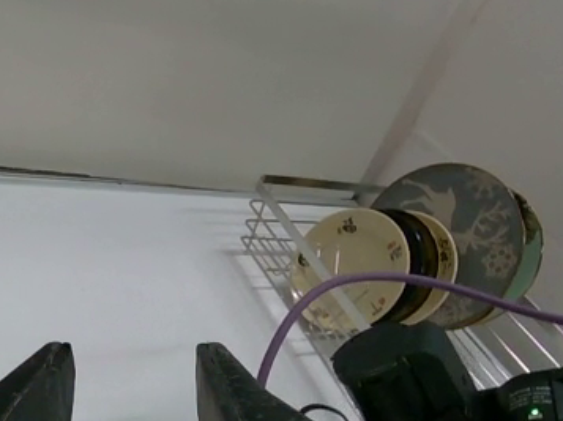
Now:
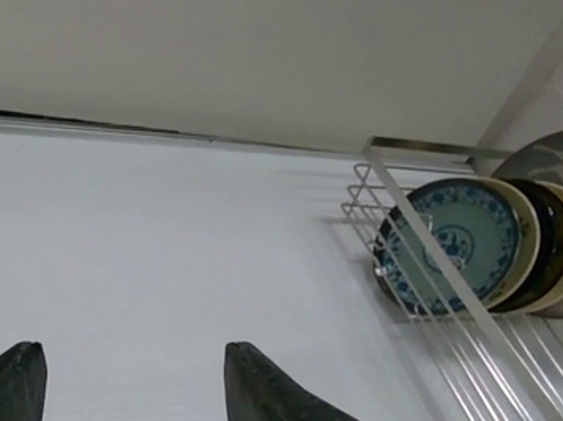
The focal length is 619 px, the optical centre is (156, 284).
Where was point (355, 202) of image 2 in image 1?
[253, 235]
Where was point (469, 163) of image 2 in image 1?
[354, 198]
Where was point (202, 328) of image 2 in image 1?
[118, 354]
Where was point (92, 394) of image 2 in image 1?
hidden
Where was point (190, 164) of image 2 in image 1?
[100, 205]
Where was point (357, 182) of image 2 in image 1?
[253, 216]
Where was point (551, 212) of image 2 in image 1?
[418, 236]
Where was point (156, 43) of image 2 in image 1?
[64, 93]
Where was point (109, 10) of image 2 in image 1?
[18, 63]
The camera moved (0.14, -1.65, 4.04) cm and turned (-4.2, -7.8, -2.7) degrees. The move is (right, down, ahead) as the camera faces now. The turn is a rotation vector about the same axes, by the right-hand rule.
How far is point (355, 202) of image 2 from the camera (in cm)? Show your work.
Same point in image 1: (253, 235)
Lens distortion: small
With the camera's turn undone = (253, 235) rotated by (4.2, 7.8, 2.7) degrees = (346, 194)
Disparity in x = 346 - 355 = -9 px, too small to triangulate
Depth by eye ~ 76.7 cm
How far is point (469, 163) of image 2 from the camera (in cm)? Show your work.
Same point in image 1: (354, 198)
Lens distortion: small
With the camera's turn undone = (354, 198) rotated by (4.2, 7.8, 2.7) degrees = (460, 157)
Disparity in x = 460 - 469 = -9 px, too small to triangulate
Depth by eye ~ 96.7 cm
